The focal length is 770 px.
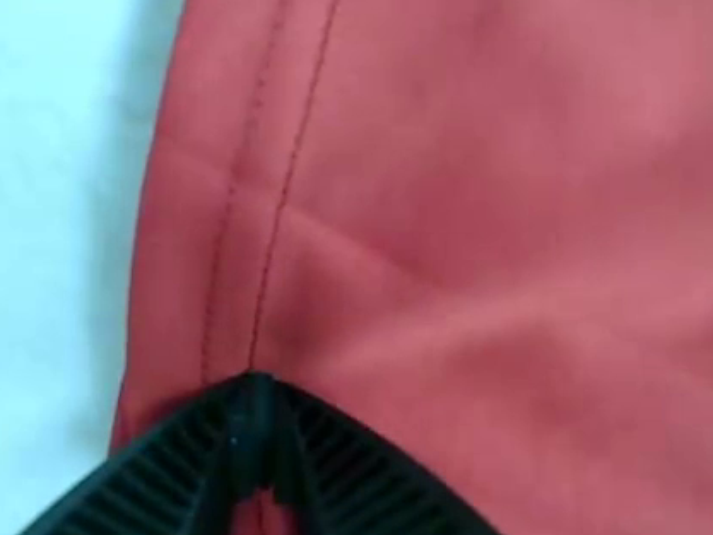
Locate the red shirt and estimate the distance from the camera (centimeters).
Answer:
(530, 185), 12.2 centimeters

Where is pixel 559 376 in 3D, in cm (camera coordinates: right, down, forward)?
(3.4, 1.8, 13.1)

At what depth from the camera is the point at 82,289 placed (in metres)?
0.121

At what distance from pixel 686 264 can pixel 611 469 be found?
38mm

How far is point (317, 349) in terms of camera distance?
0.408 ft

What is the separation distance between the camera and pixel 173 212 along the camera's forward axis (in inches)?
4.62

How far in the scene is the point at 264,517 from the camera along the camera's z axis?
4.96 inches

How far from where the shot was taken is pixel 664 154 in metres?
0.124

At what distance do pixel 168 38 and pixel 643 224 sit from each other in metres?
0.079

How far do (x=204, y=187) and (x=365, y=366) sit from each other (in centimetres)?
3.9

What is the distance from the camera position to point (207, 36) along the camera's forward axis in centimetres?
11.3

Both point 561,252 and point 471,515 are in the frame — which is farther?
point 561,252

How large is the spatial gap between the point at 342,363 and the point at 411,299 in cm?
1.5

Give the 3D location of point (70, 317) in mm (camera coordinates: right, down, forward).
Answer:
(-46, 8, 121)

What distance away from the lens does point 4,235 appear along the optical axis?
0.390ft

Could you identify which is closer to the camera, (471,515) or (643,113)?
(471,515)

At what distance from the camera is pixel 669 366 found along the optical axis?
0.133 meters
